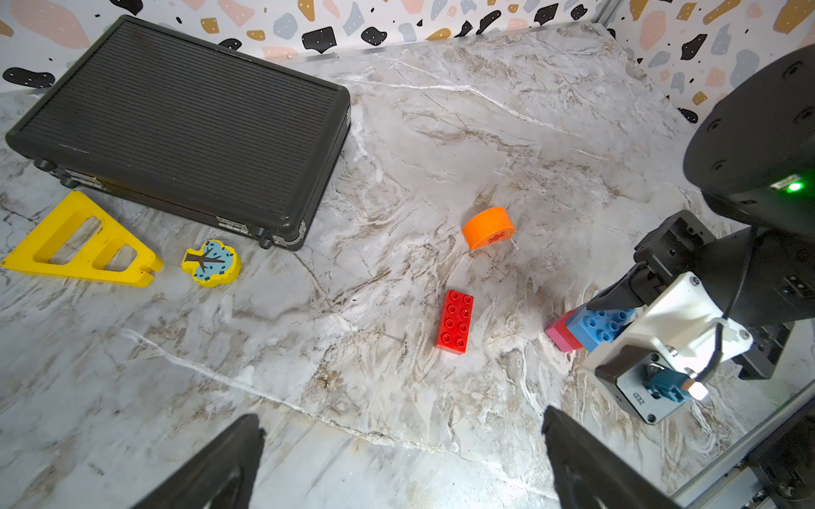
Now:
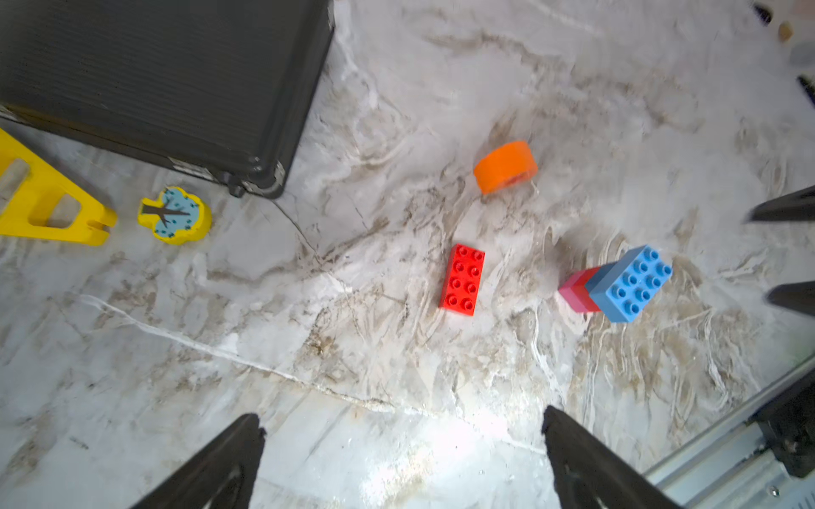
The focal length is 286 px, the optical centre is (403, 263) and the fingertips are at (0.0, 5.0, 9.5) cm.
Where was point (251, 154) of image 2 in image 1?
[282, 214]
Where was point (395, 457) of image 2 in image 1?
[394, 492]
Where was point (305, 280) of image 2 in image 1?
[317, 320]
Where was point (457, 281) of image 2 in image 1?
[450, 321]
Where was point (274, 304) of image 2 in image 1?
[287, 340]
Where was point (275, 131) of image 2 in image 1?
[302, 197]
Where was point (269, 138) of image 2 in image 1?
[298, 203]
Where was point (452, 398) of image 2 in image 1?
[448, 434]
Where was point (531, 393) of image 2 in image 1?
[523, 430]
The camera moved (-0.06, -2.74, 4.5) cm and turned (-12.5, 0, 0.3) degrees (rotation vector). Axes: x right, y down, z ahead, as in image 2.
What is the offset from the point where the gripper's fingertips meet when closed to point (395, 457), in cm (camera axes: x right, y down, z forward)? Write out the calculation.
Match in image 1: (394, 492)
Lens distortion: small
Without the rotation = (394, 492) rotated by (12.5, 0, -0.3) degrees = (396, 404)
Disparity in y = 404 - 457 = -53 px
Pixels from centre = 404 - 263 = 141 px
Depth = (focal length * move down - pixels from centre * move ahead) / disparity = (286 * (-2.74) - 141 * 4.5) / (-53) = (-783.64 - 634.5) / (-53) = -1418.14 / (-53) = 26.8 cm
Right of the camera: about -0.7 cm
Down from the camera: about 16.9 cm
From the fingertips = (right, down, depth) - fingertips = (-0.7, 16.9, 26.8) - (0.0, 5.0, 9.5) = (-0.7, 11.9, 17.3) cm
If I closed now, would that point be between the fingertips? no
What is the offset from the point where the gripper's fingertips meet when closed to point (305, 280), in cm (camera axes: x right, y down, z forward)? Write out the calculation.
Match in image 1: (317, 320)
Lens distortion: small, but non-square pixels can throw off triangulation
Depth by eye: about 28.3 cm
Right of the camera: about -9.6 cm
Down from the camera: about 1.5 cm
From the fingertips = (right, down, depth) - fingertips = (-9.6, 1.5, 28.3) - (0.0, 5.0, 9.5) = (-9.6, -3.5, 18.8) cm
If I closed now, would that point be between the fingertips? no
